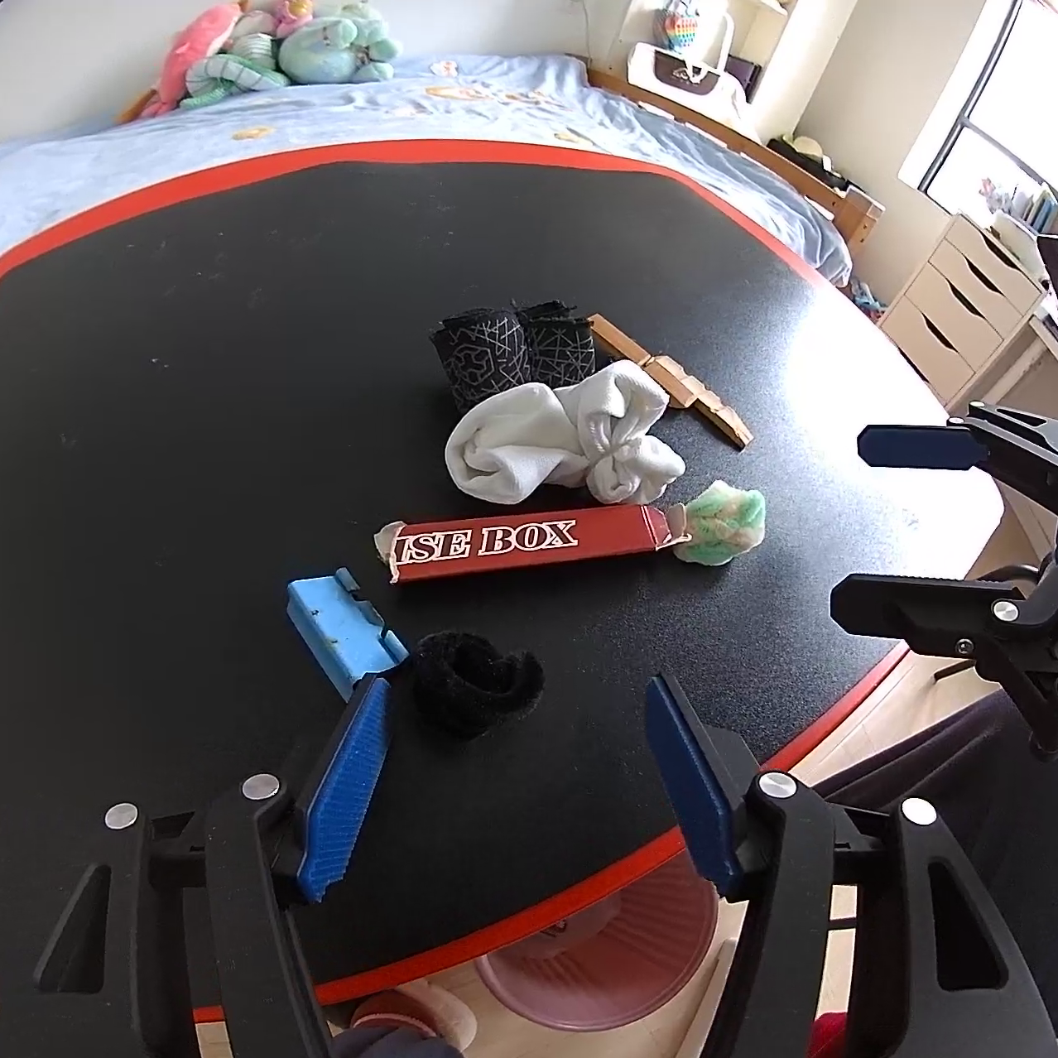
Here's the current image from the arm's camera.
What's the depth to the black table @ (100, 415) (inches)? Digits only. 5.8
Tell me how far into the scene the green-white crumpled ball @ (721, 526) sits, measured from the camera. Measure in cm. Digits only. 15.9
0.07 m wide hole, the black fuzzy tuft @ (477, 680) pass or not Yes
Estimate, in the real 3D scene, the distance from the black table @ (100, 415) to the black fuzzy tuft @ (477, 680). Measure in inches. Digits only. 7.2
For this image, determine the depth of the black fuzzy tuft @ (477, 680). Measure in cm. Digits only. 11.9
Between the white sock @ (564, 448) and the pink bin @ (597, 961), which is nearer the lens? white sock
